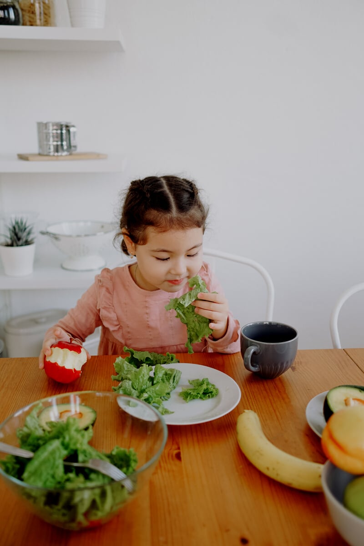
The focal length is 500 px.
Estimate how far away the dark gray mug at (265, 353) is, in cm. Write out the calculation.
Endpoints: (240, 350), (297, 350)
True size ≈ 11.7 cm
Size in the image = 297 - 240 = 57 px
Depth = focal length · true size / size in the image = 500 · 11.7 / 57 = 102.6 cm
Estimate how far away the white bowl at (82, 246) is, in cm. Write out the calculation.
Endpoints: (40, 232), (115, 232)
True size ≈ 32.6 cm
Size in the image = 115 - 40 = 75 px
Depth = focal length · true size / size in the image = 500 · 32.6 / 75 = 217.3 cm
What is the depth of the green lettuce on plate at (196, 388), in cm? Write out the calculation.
Endpoints: (179, 394), (218, 389)
True size ≈ 7.6 cm
Size in the image = √((218 - 179)² + (394 - 389)²) = 39 px
Depth = focal length · true size / size in the image = 500 · 7.6 / 39 = 97.4 cm
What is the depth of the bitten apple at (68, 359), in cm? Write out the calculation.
Endpoints: (43, 361), (86, 361)
True size ≈ 8.9 cm
Size in the image = 86 - 43 = 43 px
Depth = focal length · true size / size in the image = 500 · 8.9 / 43 = 103.5 cm
